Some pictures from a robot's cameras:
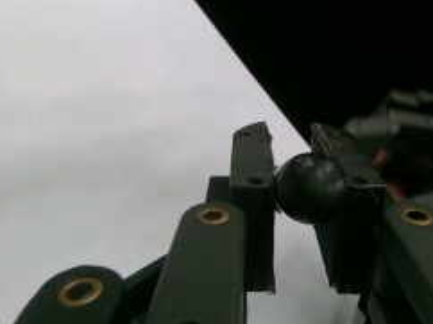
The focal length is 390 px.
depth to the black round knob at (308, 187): 0.082 m.
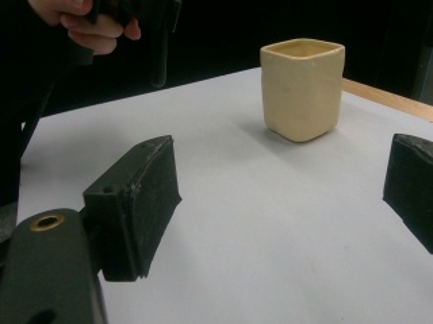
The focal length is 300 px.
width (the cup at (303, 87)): 0.101 m.
